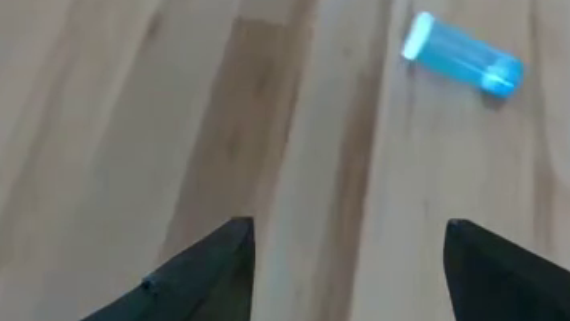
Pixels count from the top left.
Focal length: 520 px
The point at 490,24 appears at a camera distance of 12.4 in.
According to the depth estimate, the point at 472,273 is 3.6 in from the camera.
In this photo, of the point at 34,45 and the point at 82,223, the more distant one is the point at 34,45.
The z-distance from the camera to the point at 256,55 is 11.2 in.
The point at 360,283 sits 9.4 in from the camera.
